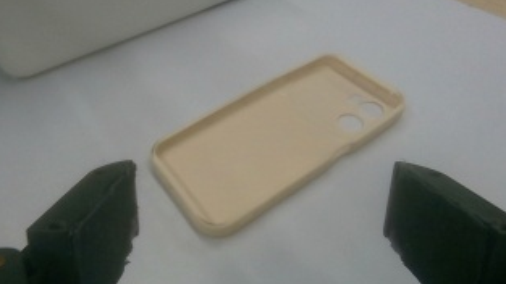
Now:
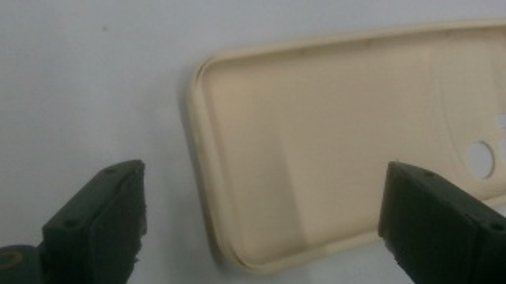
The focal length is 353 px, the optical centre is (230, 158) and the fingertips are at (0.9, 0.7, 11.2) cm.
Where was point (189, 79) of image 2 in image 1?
[150, 157]
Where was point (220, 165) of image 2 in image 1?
[185, 190]
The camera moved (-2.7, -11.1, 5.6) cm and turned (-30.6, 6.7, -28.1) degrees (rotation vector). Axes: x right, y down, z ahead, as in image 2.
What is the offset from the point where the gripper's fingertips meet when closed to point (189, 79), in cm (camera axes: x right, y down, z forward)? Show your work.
In image 1: (150, 157)
Lens distortion: small
With the camera's turn undone = (150, 157) rotated by (30.6, -6.7, 28.1) degrees = (151, -111)
Disparity in y = -111 - 79 = -190 px
Pixels from centre = -111 - 158 = -269 px
Depth = (focal length · move down - pixels from centre · move ahead) / disparity = (353 · (-11.1) - (-269) · 5.6) / (-190) = (-3918.3 - (-1506.4)) / (-190) = -2411.9 / (-190) = 12.7 cm
Right of the camera = (x - centre x) · depth / focal length = (189 - 230) · 12.7 / 353 = -1.5 cm
Down from the camera = (y - centre y) · depth / focal length = (79 - 158) · 12.7 / 353 = -2.8 cm
Offset = (right, down, depth) - fingertips = (-1.5, -2.8, 12.7) - (0.9, 0.7, 11.2) = (-2.4, -3.5, 1.5) cm
Is that point where the fingertips would close? no
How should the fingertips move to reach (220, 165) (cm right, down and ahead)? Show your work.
In image 1: (185, 190)
Lens distortion: small
With the camera's turn undone = (185, 190) rotated by (30.6, -6.7, 28.1) degrees = (174, -45)
Disparity in y = -45 - 165 = -210 px
Pixels from centre = -45 - 158 = -203 px
Depth = (focal length · move down - pixels from centre · move ahead) / disparity = (353 · (-11.1) - (-203) · 5.6) / (-210) = (-3918.3 - (-1136.8)) / (-210) = -2781.5 / (-210) = 13.2 cm
Right of the camera = (x - centre x) · depth / focal length = (220 - 230) · 13.2 / 353 = -0.4 cm
Down from the camera = (y - centre y) · depth / focal length = (165 - 158) · 13.2 / 353 = 0.3 cm
Offset = (right, down, depth) - fingertips = (-0.4, 0.3, 13.2) - (0.9, 0.7, 11.2) = (-1.3, -0.4, 2.0) cm
Is that point where the fingertips would close? no
